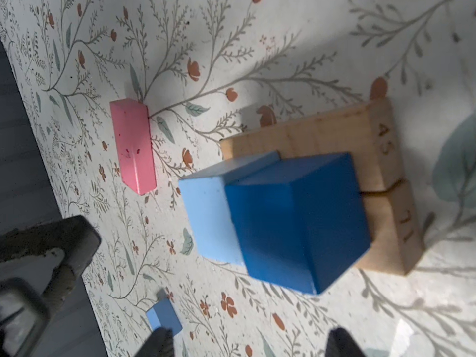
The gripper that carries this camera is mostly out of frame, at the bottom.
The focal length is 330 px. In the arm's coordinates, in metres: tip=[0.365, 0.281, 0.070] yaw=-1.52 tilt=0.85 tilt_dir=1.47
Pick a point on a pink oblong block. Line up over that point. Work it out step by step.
Pink oblong block: pixel (130, 114)
Where the gripper would land: (357, 256)
Gap right in the image ≈ -0.163 m
Gap up in the image ≈ 0.027 m
Image right, in the arm's axes = (cos(yaw), sin(yaw)) = (cos(-1.52), sin(-1.52)) = (0.051, -0.999)
Image up, in the arm's axes = (-sin(yaw), cos(yaw)) = (0.999, 0.051)
Move = gap right × image right + gap up × image up = -0.163 × (0.051, -0.999) + 0.027 × (0.999, 0.051) = (0.019, 0.164) m
Target = tip + move = (0.365, 0.281) + (0.019, 0.164) = (0.384, 0.445) m
Length of the move = √(0.019² + 0.164²) = 0.165 m
Lined up before the move (within 0.02 m)? 0.165 ≥ 0.02, so no
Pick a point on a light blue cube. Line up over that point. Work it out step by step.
Light blue cube: pixel (163, 310)
Where the gripper would land: (357, 256)
Gap right in the image ≈ -0.167 m
Gap up in the image ≈ -0.138 m
Image right, in the arm's axes = (cos(yaw), sin(yaw)) = (cos(-1.52), sin(-1.52)) = (0.051, -0.999)
Image up, in the arm's axes = (-sin(yaw), cos(yaw)) = (0.999, 0.051)
Move = gap right × image right + gap up × image up = -0.167 × (0.051, -0.999) + (-0.138) × (0.999, 0.051) = (-0.146, 0.160) m
Target = tip + move = (0.365, 0.281) + (-0.146, 0.160) = (0.219, 0.441) m
Length of the move = √((-0.146)² + 0.160²) = 0.217 m
Lined up before the move (within 0.02 m)? 0.217 ≥ 0.02, so no
